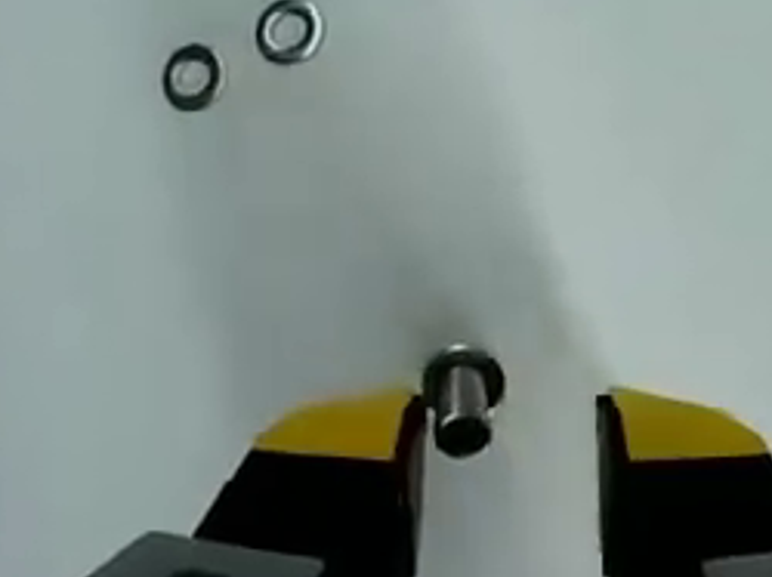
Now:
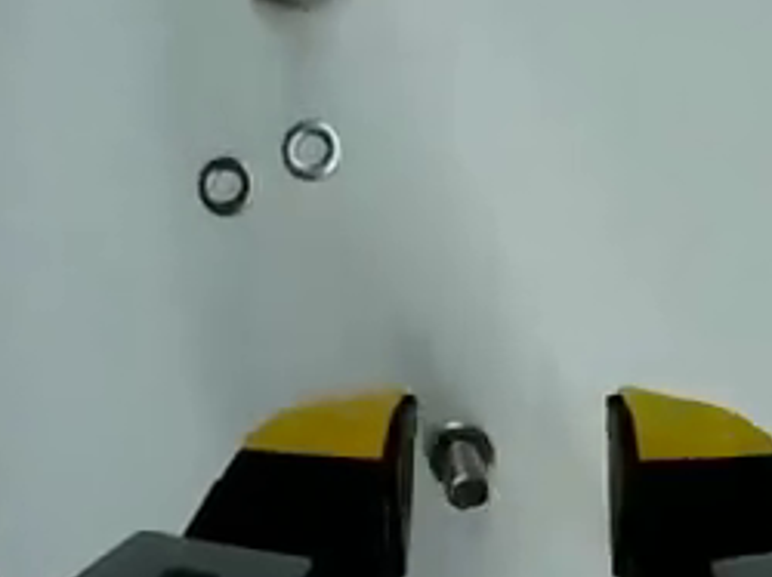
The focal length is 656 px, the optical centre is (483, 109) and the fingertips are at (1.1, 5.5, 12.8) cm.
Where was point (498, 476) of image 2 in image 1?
[506, 413]
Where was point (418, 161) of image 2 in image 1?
[412, 40]
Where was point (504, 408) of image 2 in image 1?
[514, 324]
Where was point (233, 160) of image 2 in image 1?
[202, 49]
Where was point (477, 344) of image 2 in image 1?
[480, 249]
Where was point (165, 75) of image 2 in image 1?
out of view
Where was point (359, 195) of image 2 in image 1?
[344, 84]
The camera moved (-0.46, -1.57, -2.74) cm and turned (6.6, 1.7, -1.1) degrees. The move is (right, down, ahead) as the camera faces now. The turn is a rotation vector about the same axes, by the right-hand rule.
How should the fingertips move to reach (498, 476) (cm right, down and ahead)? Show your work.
In image 1: (506, 413)
Lens distortion: too large to triangulate
Depth ≈ 17.6 cm
Right of the camera ≈ 0.4 cm
Down from the camera ≈ 11.1 cm
From the fingertips = (right, down, depth) - fingertips = (0.4, 11.1, 17.6) - (1.1, 5.5, 12.8) = (-0.7, 5.6, 4.8) cm
Between the fingers? no
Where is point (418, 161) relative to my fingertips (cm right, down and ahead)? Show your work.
In image 1: (412, 40)
Lens distortion: small
Corrected for the turn = (412, 40) rotated by (-6.6, -1.7, 1.1) degrees = (393, 114)
Disparity in y = 114 - 161 = -47 px
Pixels from centre = 114 - 109 = 5 px
Depth = (focal length × move down - pixels from centre × move ahead) / disparity = (656 × (-1.57) - 5 × (-2.74)) / (-47) = (-1029.92 - (-13.7)) / (-47) = -1016.22 / (-47) = 21.6 cm
Right of the camera = (x - centre x) × depth / focal length = (418 - 483) × 21.6 / 656 = -2.1 cm
Down from the camera = (y - centre y) × depth / focal length = (161 - 109) × 21.6 / 656 = 1.7 cm
From the fingertips = (right, down, depth) - fingertips = (-2.1, 1.7, 21.6) - (1.1, 5.5, 12.8) = (-3.2, -3.8, 8.8) cm
Between the fingers? no
